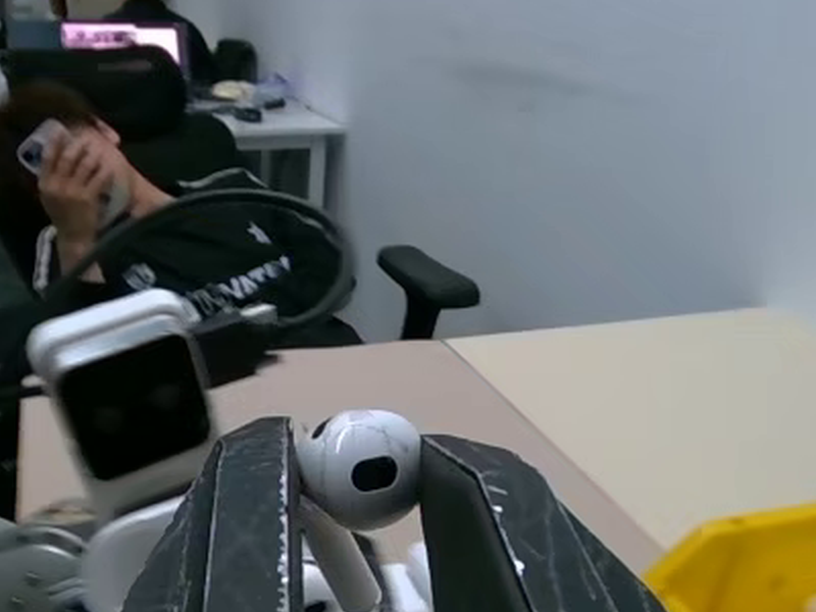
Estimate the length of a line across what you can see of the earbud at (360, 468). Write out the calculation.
True size ≈ 1.5 cm
Endpoints: (360, 411), (360, 531)
Apparent size = 531 - 411 = 120 px
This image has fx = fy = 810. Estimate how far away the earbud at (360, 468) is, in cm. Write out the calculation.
Depth = focal length × true size / apparent size = 810 × 1.5 / 120 = 10.1 cm
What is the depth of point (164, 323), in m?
0.229
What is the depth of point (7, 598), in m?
0.308
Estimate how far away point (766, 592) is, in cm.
41.9
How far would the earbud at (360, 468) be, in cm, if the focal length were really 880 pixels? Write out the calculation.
Depth = focal length × true size / apparent size = 880 × 1.5 / 120 = 11.0 cm
